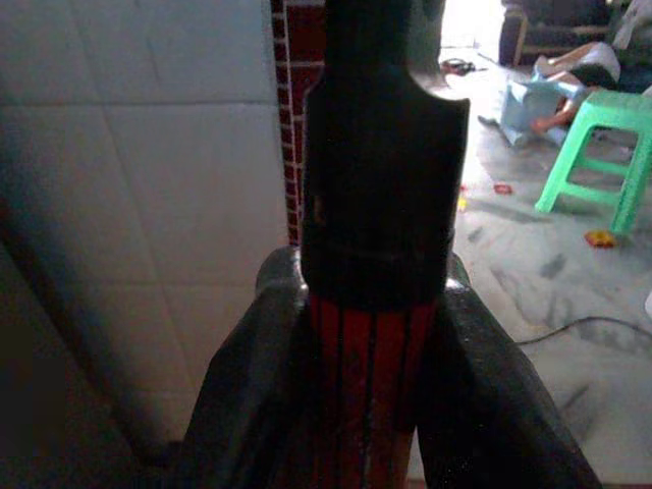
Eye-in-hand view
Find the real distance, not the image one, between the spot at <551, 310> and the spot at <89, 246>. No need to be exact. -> distance from the spot at <551, 310> to the spot at <89, 246> is roughly 114 cm
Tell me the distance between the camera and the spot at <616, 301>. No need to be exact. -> The z-distance from the camera to the spot at <616, 301> is 118 cm.
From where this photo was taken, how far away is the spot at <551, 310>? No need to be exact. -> Seen from the camera, the spot at <551, 310> lies at a depth of 116 cm.
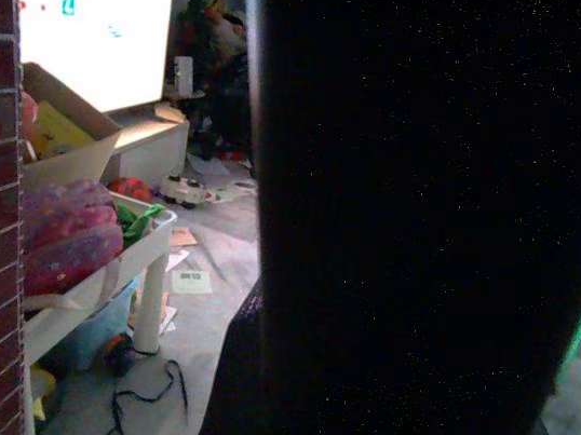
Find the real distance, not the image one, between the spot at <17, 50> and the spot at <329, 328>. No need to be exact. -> distance from the spot at <17, 50> to the spot at <329, 328> is roughly 46 cm
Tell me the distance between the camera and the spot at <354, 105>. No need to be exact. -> The z-distance from the camera to the spot at <354, 105> is 5 cm.
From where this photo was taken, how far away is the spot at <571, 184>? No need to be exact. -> Seen from the camera, the spot at <571, 184> lies at a depth of 5 cm.
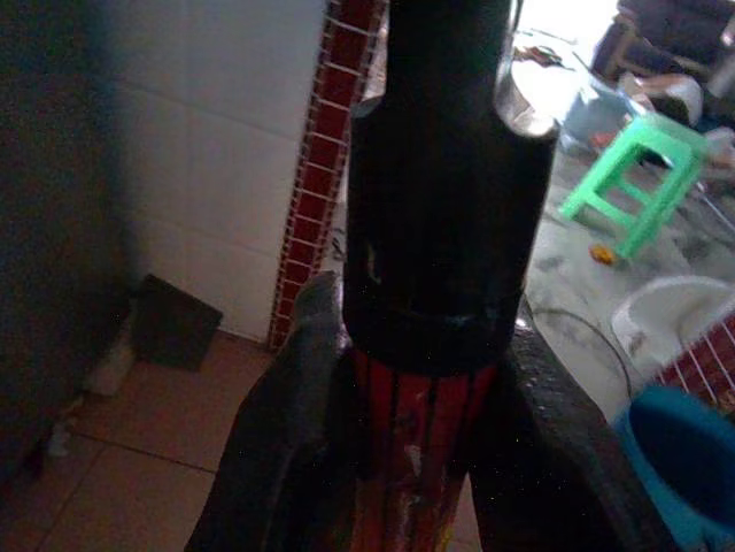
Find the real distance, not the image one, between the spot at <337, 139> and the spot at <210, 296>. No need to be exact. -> distance from the spot at <337, 139> to the spot at <210, 296> is roughly 46 cm
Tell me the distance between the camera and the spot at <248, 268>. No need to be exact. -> The z-distance from the camera to the spot at <248, 268> is 87 cm.
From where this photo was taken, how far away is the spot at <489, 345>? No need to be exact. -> Seen from the camera, the spot at <489, 345> lies at a depth of 6 cm.
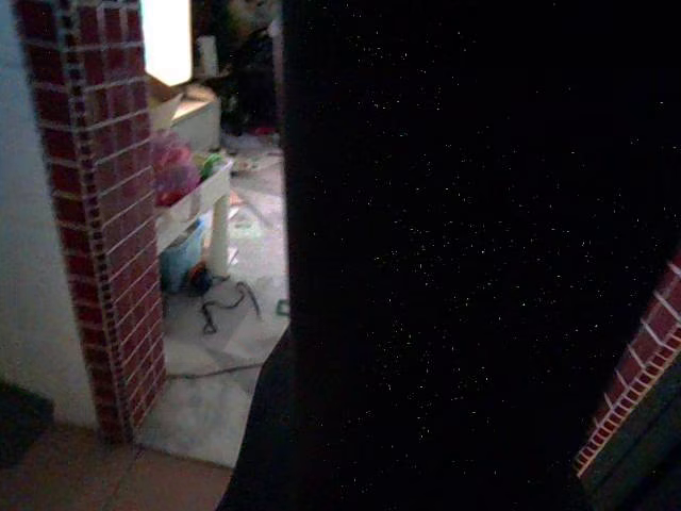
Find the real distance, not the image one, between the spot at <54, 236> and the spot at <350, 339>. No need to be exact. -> distance from the spot at <54, 236> to the spot at <350, 339> is roughly 72 cm
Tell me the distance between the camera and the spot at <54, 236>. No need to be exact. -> The z-distance from the camera to the spot at <54, 236> is 65 cm.
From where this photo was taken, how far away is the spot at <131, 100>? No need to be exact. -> Seen from the camera, the spot at <131, 100> lies at a depth of 64 cm.
